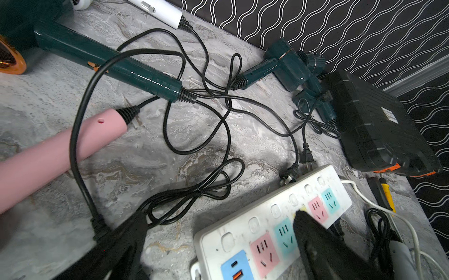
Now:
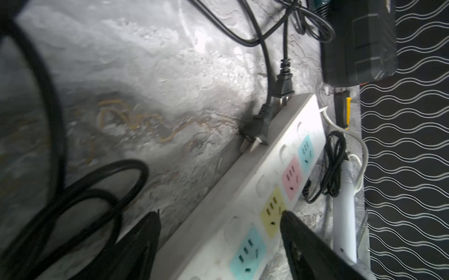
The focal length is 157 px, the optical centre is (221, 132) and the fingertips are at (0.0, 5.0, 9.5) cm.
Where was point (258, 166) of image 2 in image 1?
[288, 188]
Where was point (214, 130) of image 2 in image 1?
[265, 170]
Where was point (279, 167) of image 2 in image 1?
[305, 195]
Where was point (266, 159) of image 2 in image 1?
[293, 186]
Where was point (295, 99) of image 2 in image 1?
[318, 167]
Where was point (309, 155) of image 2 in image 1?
[334, 203]
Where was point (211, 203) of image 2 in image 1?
[264, 200]
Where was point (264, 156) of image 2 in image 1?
[292, 185]
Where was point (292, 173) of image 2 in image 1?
[317, 206]
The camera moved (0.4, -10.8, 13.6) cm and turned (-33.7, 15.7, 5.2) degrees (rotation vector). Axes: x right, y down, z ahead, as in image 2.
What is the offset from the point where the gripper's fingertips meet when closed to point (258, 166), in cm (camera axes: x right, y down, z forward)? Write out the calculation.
In image 1: (288, 188)
Lens distortion: small
Without the rotation = (288, 188) rotated by (33.7, -15.7, -5.2) degrees = (240, 88)
Disparity in y = 88 − 166 = -78 px
Pixels from centre = 88 − 132 = -44 px
Depth = (focal length × move down − pixels from centre × move ahead) ÷ disparity = (157 × (-10.8) − (-44) × 13.6) ÷ (-78) = (-1695.6 − (-598.4)) ÷ (-78) = -1097.2 ÷ (-78) = 14.1 cm
Right of the camera ≈ 3.4 cm
Down from the camera ≈ 2.9 cm
From the fingertips = (right, down, depth) − fingertips = (3.4, 2.9, 14.1) − (0.0, 5.0, 9.5) = (3.4, -2.1, 4.6) cm
Between the fingers? no
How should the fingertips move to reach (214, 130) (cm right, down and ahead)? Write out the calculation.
In image 1: (265, 170)
Lens distortion: small, but non-square pixels can throw off triangulation
Depth by eye ≈ 14.0 cm
Right of the camera = (x − centre x) × depth ÷ focal length = (214 − 221) × 14.0 ÷ 157 = -0.6 cm
Down from the camera = (y − centre y) × depth ÷ focal length = (130 − 132) × 14.0 ÷ 157 = -0.2 cm
From the fingertips = (right, down, depth) − fingertips = (-0.6, -0.2, 14.0) − (0.0, 5.0, 9.5) = (-0.6, -5.2, 4.5) cm
Between the fingers? no
